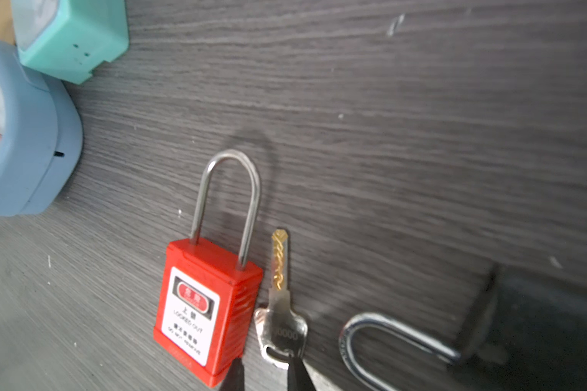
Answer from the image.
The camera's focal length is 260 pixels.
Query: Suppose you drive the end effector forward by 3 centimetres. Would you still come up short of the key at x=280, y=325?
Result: no
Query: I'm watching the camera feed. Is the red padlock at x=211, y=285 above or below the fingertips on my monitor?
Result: above
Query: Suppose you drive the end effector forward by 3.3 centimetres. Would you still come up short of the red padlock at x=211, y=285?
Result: no
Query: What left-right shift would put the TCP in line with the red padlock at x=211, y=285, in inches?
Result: 0.8 inches to the left
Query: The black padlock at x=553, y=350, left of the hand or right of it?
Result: right
